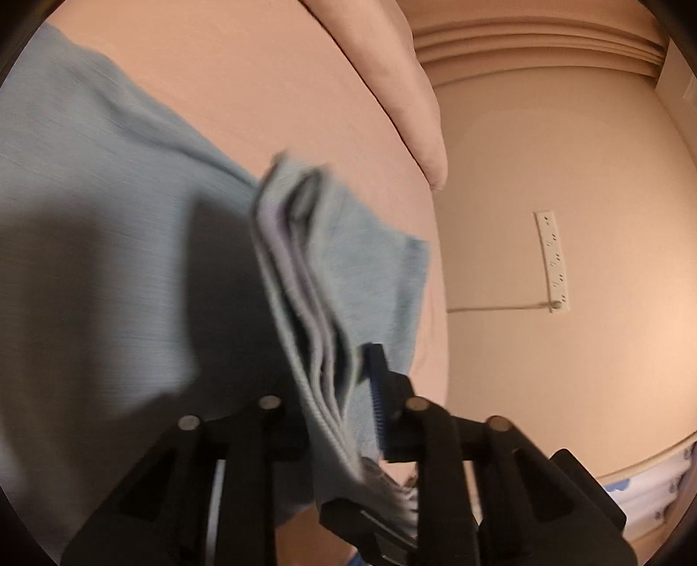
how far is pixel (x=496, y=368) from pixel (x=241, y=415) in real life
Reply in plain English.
1077 mm or so.

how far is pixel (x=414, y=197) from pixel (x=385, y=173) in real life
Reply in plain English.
163 mm or so.

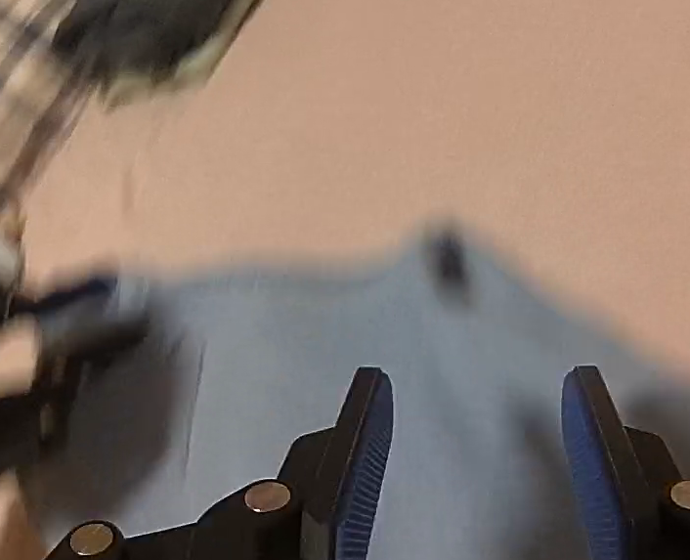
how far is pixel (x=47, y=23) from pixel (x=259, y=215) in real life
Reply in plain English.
443 mm or so.

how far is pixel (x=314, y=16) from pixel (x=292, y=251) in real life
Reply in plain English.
198 mm or so.

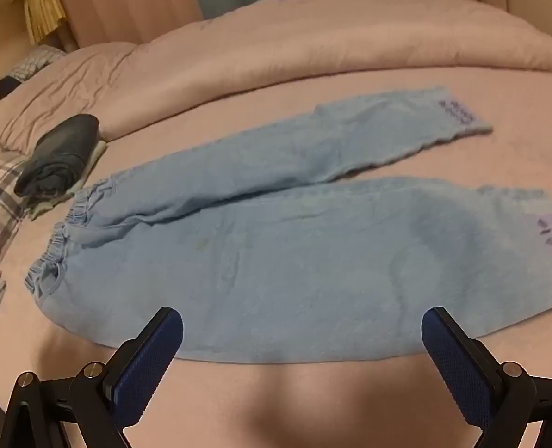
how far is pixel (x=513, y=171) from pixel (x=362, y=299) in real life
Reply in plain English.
244 mm or so.

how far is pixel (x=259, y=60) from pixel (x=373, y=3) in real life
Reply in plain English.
427 mm or so.

